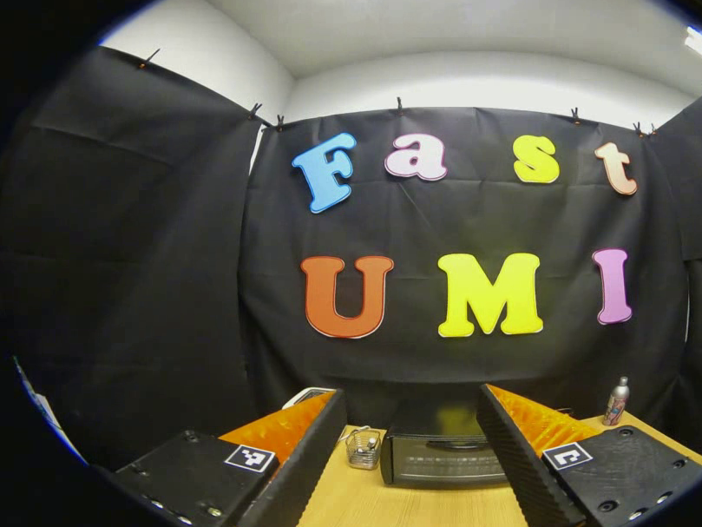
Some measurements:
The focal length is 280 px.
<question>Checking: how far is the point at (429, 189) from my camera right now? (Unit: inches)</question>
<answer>Approximately 34.6 in.</answer>
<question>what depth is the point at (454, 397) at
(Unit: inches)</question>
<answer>About 27.6 in from the camera.</answer>
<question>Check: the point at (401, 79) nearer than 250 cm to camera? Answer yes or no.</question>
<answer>yes</answer>
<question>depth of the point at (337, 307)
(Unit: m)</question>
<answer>Looks like 0.885 m.</answer>
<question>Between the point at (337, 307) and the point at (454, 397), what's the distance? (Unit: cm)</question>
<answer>I'd say 48.7 cm.</answer>
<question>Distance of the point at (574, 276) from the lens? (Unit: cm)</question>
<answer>It's about 65.2 cm away.</answer>
